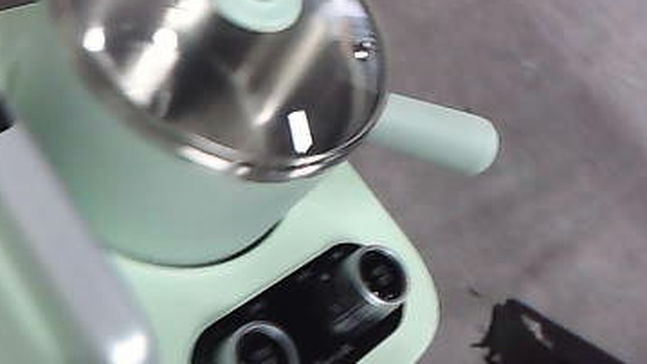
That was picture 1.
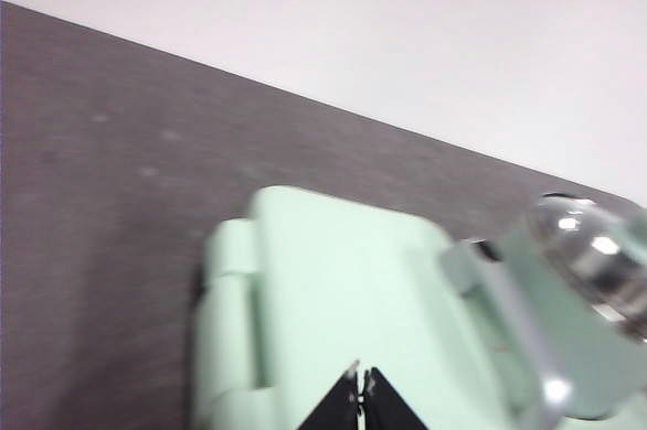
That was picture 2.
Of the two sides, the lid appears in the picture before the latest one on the left.
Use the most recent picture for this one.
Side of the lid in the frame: right.
